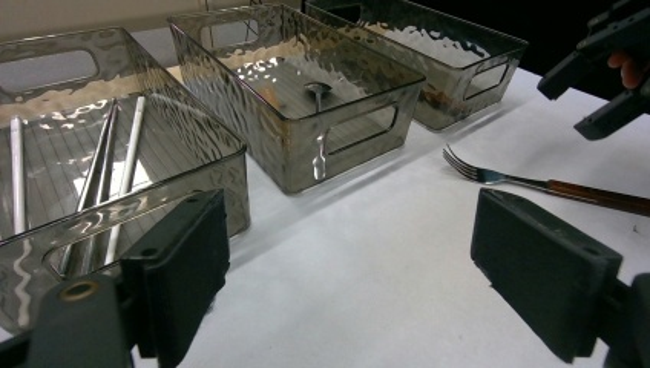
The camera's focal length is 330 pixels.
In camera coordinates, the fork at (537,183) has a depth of 12.4 in.
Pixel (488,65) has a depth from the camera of 14.1 in.
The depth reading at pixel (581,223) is 11.4 in.
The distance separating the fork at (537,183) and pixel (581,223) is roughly 1.9 in.
